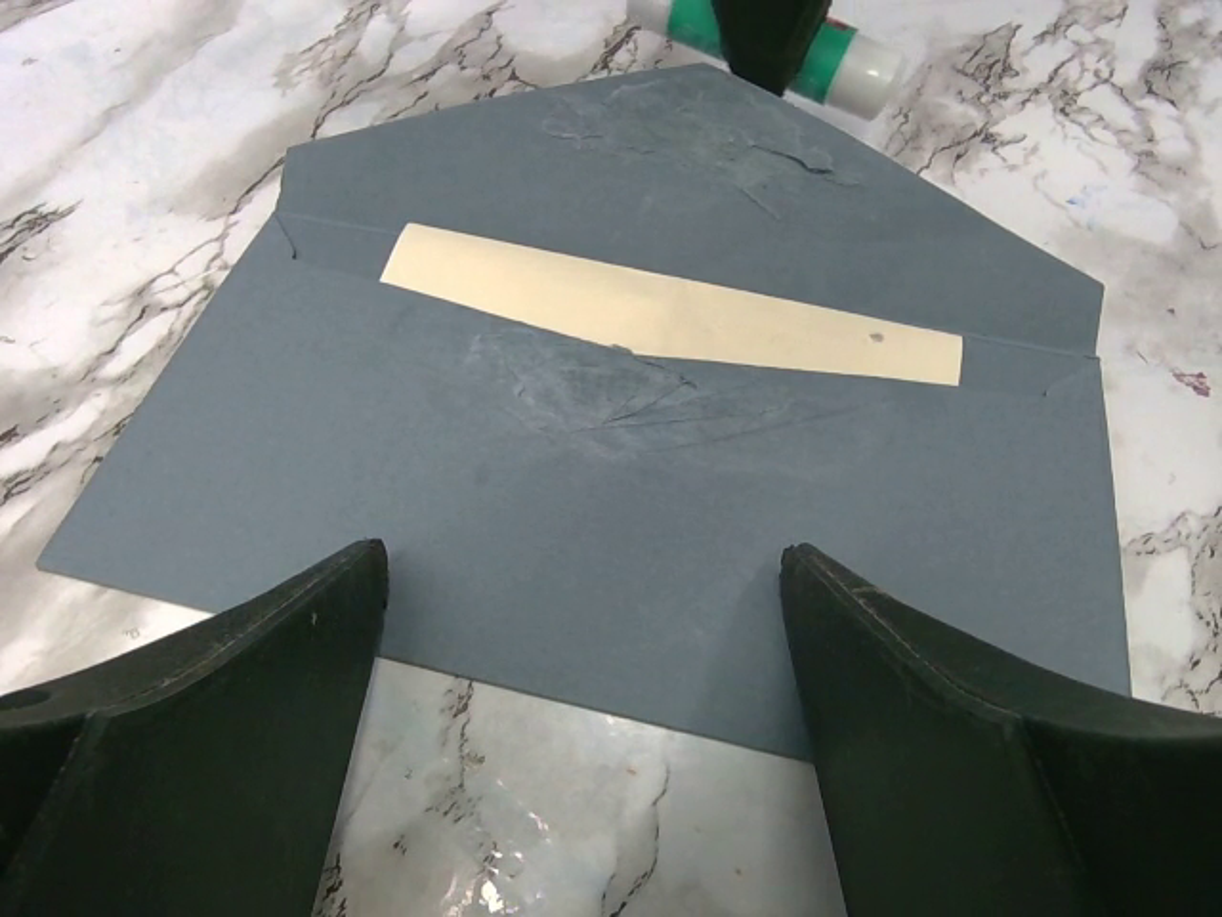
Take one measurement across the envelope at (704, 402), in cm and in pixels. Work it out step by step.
Physical size ≈ 21.9 cm
Edge pixels: (227, 280), (1113, 508)
Size in the image = √((1113 - 227)² + (508 - 280)²) = 915 px
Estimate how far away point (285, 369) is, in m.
0.18
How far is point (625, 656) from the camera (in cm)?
14.4
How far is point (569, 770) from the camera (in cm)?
13.5
